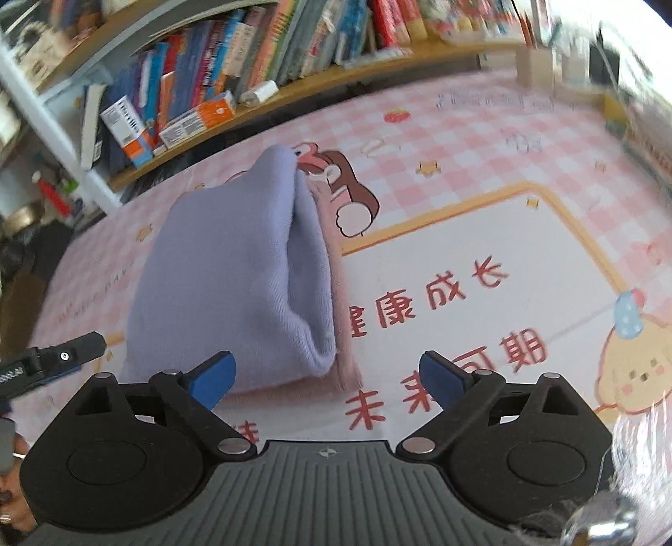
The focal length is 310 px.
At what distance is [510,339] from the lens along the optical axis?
17.5cm

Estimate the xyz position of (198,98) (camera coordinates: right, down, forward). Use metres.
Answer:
(-0.240, -0.345, 0.489)

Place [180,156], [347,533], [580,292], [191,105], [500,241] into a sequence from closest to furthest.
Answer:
[347,533]
[580,292]
[500,241]
[191,105]
[180,156]

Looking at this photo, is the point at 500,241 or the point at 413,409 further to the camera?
the point at 500,241

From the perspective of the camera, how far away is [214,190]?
30.3 centimetres

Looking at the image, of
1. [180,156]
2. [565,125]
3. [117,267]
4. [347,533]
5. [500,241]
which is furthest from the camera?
[180,156]

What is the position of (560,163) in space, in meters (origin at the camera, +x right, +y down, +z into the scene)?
(0.246, -0.122, 0.243)

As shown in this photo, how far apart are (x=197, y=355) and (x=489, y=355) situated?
0.185 m

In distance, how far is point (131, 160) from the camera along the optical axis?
55.4 centimetres

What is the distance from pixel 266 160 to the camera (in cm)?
26.4

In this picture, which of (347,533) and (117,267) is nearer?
(347,533)

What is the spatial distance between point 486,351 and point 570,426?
136 mm

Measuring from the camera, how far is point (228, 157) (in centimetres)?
46.6

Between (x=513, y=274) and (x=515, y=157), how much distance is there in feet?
0.506

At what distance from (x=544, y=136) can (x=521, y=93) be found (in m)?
0.141

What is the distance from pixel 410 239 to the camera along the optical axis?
0.818ft

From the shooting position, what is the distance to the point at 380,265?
0.803 feet

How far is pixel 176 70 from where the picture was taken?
43.8 centimetres

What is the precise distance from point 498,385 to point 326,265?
0.143 m

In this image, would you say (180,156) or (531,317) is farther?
(180,156)

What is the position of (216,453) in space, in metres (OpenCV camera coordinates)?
(-0.022, 0.035, 0.054)

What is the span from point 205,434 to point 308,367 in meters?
0.092

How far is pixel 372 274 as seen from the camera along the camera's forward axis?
0.792 ft
